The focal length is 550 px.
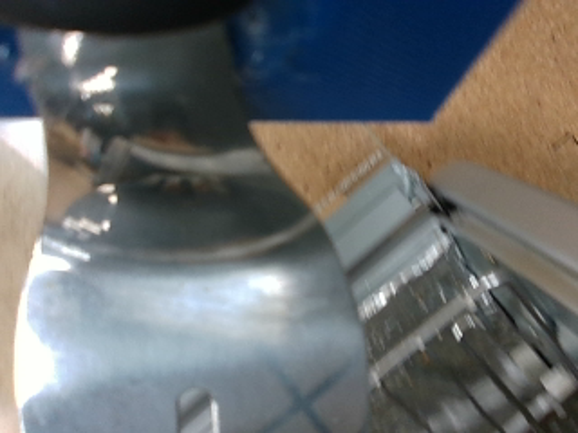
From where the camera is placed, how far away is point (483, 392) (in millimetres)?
265

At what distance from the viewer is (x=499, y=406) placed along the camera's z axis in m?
0.268

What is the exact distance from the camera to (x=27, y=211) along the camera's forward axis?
272mm

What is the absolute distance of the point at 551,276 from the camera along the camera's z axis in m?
0.161

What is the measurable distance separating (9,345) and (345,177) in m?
0.196

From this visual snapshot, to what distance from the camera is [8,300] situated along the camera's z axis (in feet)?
0.927

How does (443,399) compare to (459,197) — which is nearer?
(459,197)

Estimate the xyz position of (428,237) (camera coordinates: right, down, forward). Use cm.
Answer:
(5.3, 0.9, 22.1)

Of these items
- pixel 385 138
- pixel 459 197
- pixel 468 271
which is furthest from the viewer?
pixel 385 138

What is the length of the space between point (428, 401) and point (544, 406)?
5.2 cm

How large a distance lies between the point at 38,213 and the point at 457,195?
0.651 ft

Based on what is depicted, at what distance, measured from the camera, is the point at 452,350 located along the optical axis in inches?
10.09

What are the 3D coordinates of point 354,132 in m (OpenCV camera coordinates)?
(0.030, -0.043, 0.289)

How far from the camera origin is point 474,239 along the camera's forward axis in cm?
19.4

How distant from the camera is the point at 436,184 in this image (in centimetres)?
22.2

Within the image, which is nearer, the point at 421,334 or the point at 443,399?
the point at 421,334

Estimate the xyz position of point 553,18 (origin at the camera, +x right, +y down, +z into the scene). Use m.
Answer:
(0.135, -0.103, 0.294)

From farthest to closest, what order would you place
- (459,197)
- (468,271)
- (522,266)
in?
1. (468,271)
2. (459,197)
3. (522,266)

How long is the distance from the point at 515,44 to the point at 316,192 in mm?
130

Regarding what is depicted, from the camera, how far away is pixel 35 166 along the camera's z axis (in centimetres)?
26.7

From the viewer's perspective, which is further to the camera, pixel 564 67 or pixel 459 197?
pixel 564 67

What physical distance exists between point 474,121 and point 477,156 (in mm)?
19
